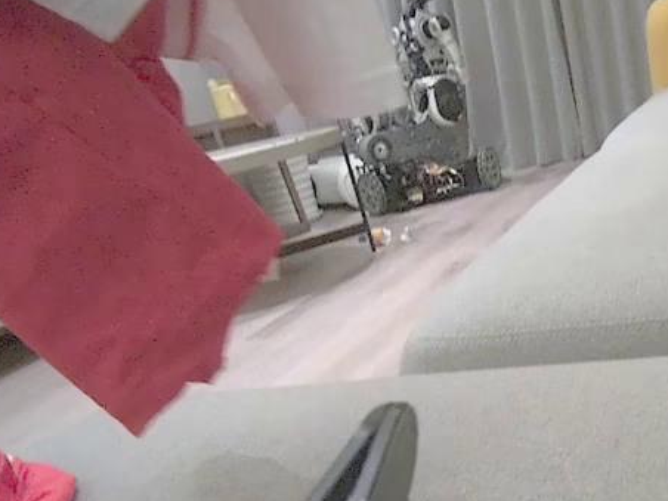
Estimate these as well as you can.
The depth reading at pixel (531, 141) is 383.0 centimetres.
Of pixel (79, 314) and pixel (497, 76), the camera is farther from pixel (497, 76).
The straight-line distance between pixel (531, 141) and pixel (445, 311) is 327.0 centimetres.
